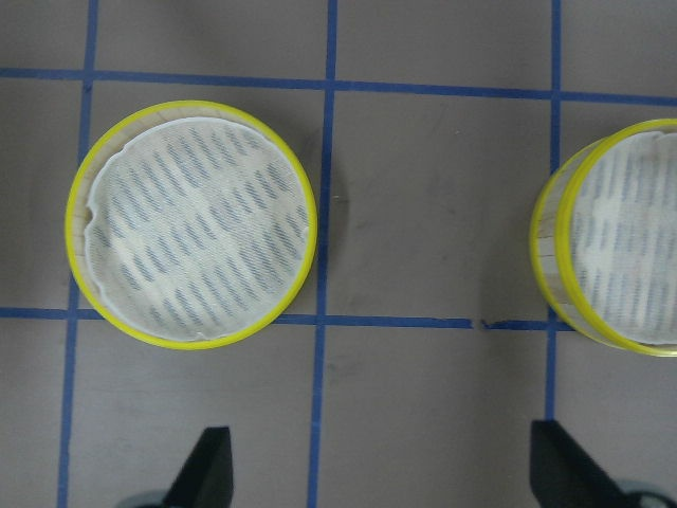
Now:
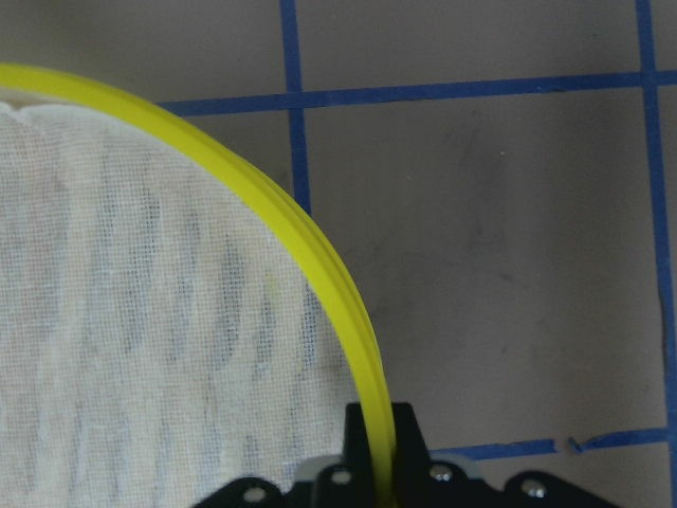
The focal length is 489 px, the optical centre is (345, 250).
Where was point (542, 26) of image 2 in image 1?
[490, 56]
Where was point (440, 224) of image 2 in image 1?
[412, 172]
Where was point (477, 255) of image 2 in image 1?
[434, 195]
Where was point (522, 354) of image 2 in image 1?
[456, 261]
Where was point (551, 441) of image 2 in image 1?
[469, 321]
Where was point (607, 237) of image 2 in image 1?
[519, 193]
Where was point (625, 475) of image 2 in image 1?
[517, 350]
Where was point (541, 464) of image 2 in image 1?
[461, 334]
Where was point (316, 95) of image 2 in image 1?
[343, 83]
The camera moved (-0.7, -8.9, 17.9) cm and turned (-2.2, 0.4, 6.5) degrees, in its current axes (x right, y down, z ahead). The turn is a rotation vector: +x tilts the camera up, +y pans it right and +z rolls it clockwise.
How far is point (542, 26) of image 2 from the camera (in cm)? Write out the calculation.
Match in image 1: (490, 56)
Lens distortion: small
Without the rotation = (490, 56) rotated by (2.2, -0.4, -6.5) degrees = (464, 19)
Shift in x = 464 − 542 = -78 px
Pixels from centre = 464 − 345 = 119 px
Depth = (focal length × move right − pixels from centre × move ahead) ÷ shift = (489 × (-0.7) − 119 × 17.9) ÷ (-78) = (-342.3 − 2130.1) ÷ (-78) = -2472.4 ÷ (-78) = 31.7 cm
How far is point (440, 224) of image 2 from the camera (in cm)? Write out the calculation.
Match in image 1: (412, 172)
Lens distortion: small
Without the rotation = (412, 172) rotated by (2.2, -0.4, -6.5) degrees = (399, 146)
Shift in y = 146 − 224 = -78 px
Pixels from centre = 146 − 250 = -104 px
Depth = (focal length × move down − pixels from centre × move ahead) ÷ shift = (489 × (-8.9) − (-104) × 17.9) ÷ (-78) = (-4352.1 − (-1861.6)) ÷ (-78) = -2490.5 ÷ (-78) = 31.9 cm
